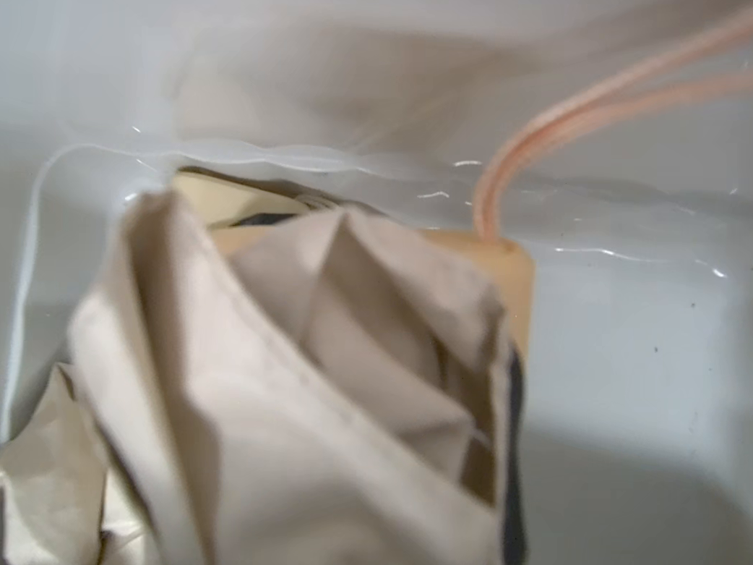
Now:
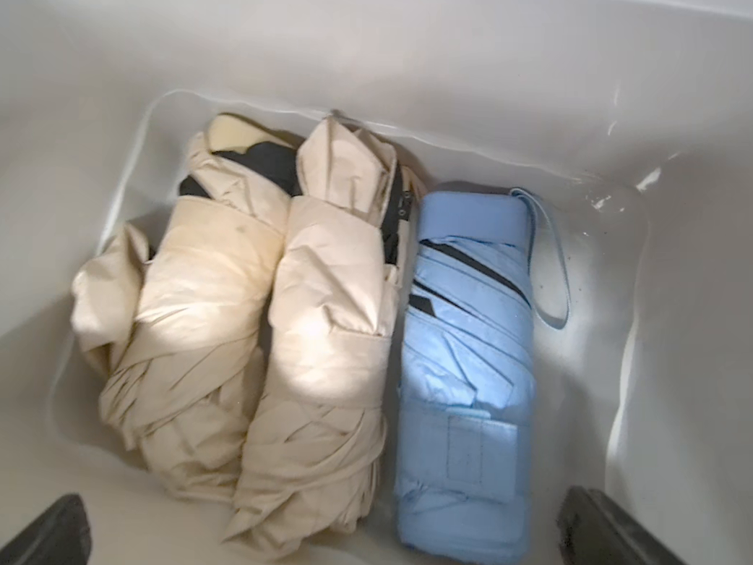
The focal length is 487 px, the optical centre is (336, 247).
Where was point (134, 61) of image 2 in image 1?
out of view
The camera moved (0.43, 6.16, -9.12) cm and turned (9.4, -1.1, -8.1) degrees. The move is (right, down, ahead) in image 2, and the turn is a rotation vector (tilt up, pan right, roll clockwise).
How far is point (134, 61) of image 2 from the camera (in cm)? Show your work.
Match in image 1: out of view, so can't triangulate
Estimated depth ≈ 23.3 cm
